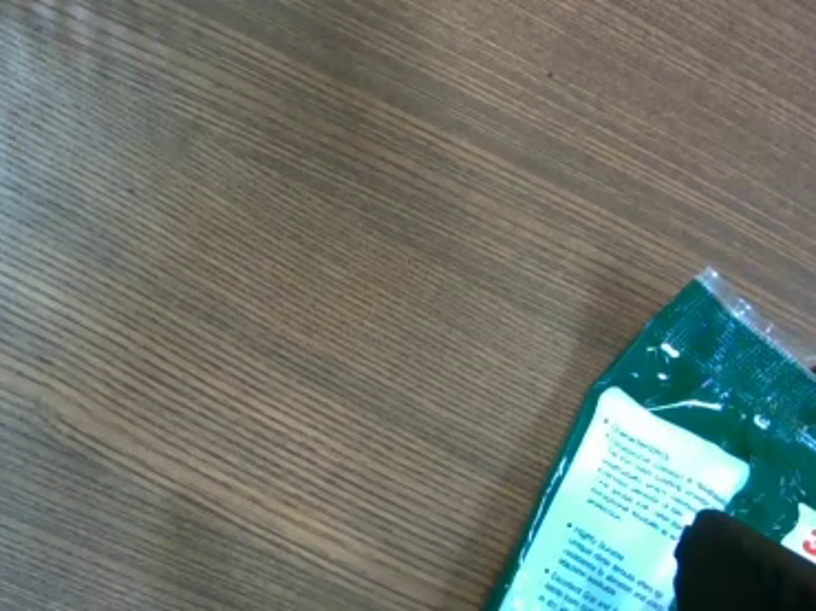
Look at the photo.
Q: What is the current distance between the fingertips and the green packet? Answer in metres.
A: around 0.186 meters
